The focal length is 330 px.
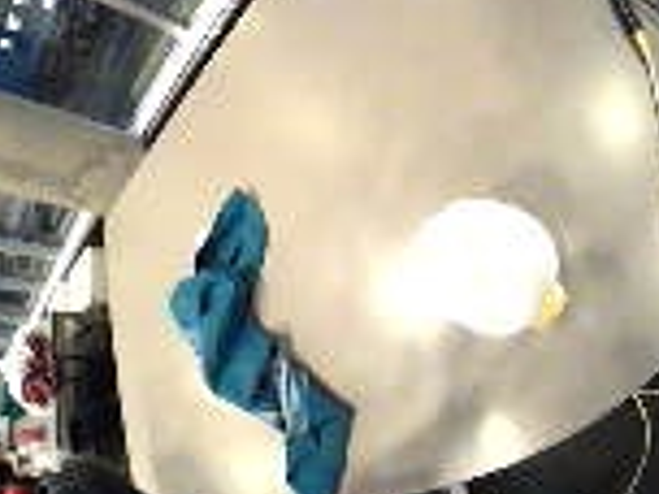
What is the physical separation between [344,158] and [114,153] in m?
1.708

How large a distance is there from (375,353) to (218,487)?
0.404m

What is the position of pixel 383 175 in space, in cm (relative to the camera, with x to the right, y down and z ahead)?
(7.6, -9.4, 45.7)

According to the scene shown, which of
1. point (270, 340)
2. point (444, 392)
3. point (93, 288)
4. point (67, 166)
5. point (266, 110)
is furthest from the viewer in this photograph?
point (93, 288)

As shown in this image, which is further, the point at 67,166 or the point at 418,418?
the point at 67,166

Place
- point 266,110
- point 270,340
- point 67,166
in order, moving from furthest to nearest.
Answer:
point 67,166 → point 266,110 → point 270,340

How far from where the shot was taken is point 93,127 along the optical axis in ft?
4.833

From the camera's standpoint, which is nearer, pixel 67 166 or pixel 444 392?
pixel 444 392

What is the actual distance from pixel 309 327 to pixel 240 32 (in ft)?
2.300

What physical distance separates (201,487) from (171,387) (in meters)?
0.227

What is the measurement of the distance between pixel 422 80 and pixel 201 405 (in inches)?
26.30

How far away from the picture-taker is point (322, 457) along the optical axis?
0.428 metres

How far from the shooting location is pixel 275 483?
0.464 metres

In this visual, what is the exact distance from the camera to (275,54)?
0.611 m

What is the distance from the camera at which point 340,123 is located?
0.506 metres

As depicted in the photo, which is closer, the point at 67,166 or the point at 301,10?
the point at 301,10

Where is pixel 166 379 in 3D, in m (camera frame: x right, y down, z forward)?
(-0.343, 0.315, 0.663)

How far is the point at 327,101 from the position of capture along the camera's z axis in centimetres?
52.5

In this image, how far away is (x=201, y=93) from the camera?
0.754 m

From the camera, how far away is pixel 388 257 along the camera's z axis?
439 millimetres

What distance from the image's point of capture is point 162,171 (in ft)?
2.678

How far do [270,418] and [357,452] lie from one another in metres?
0.127

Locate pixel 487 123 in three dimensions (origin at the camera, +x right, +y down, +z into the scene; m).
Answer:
(0.199, -0.137, 0.385)
